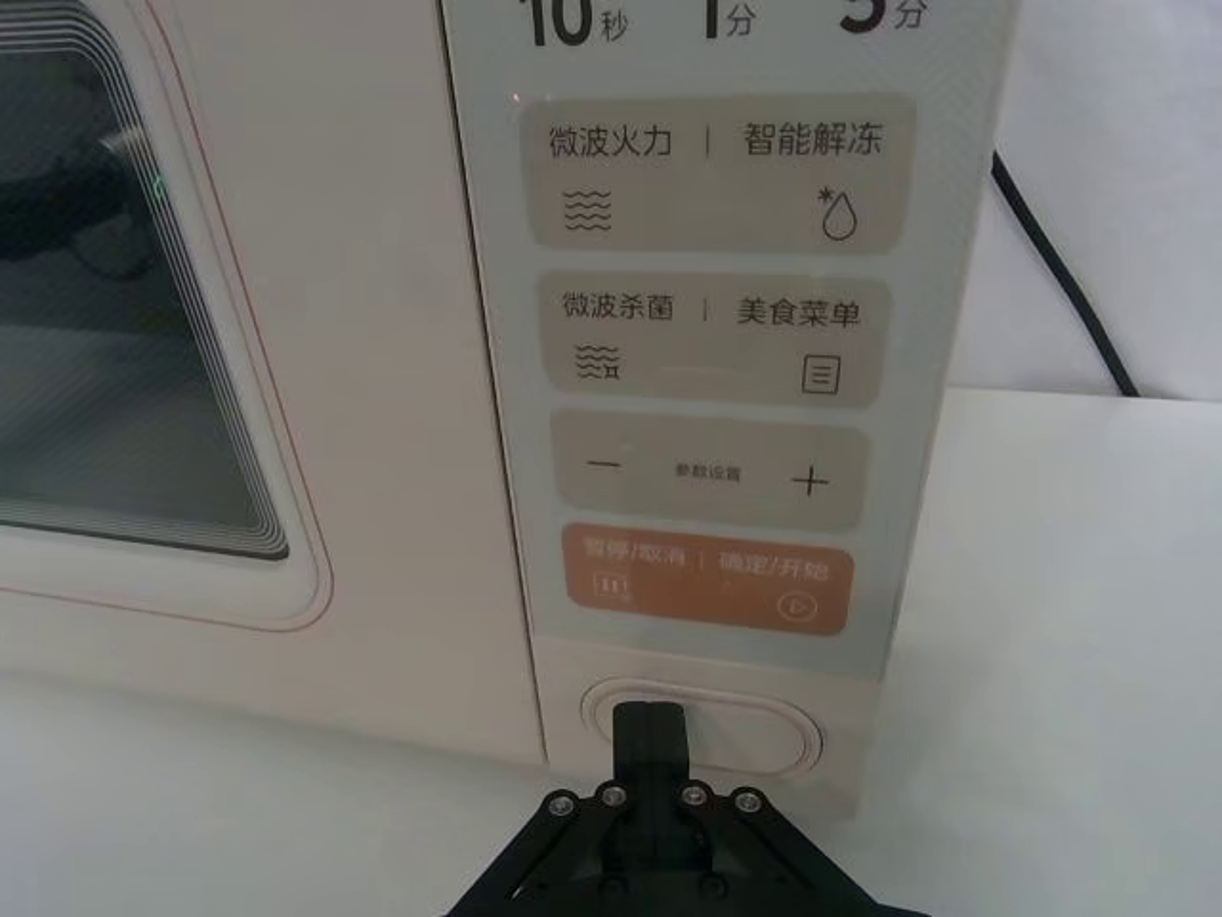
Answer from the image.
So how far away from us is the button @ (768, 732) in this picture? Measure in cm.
Estimated at 17.7cm.
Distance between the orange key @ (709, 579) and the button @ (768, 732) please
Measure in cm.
Looks like 4.7cm.
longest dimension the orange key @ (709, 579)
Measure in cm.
It's about 5.9cm long.
